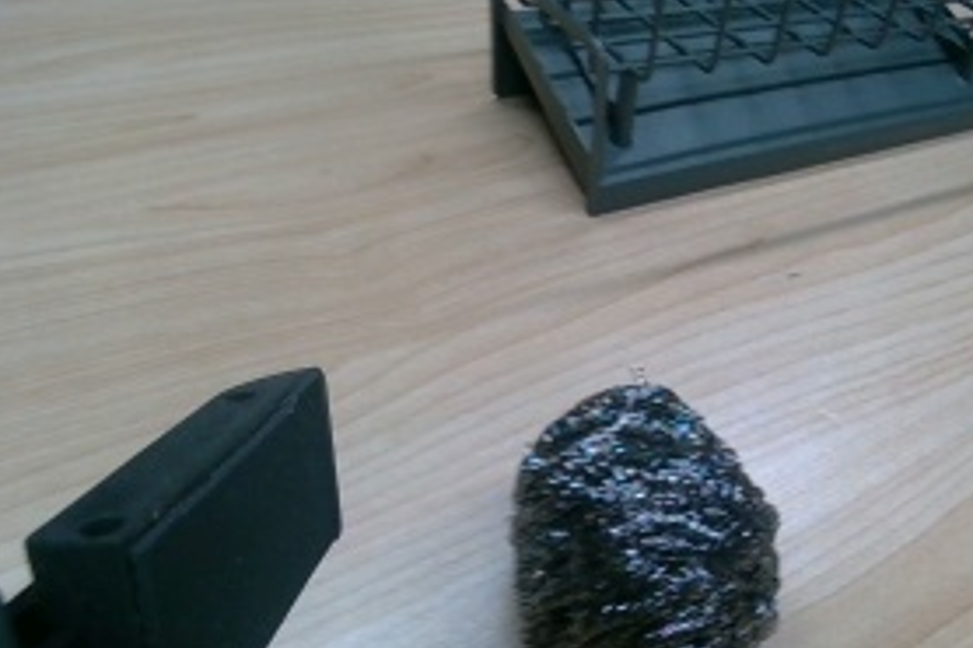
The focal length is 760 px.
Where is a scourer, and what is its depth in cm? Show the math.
Location: (645, 555)
Edge pixels: (522, 642), (751, 481)
Apparent span = √((751 - 522)² + (642 - 481)²) = 280 px
Physical span ≈ 5.3 cm
Depth = focal length · physical span / apparent span = 760 · 5.3 / 280 = 14.4 cm
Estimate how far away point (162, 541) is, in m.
0.06
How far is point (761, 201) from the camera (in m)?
0.30
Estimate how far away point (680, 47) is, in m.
0.28
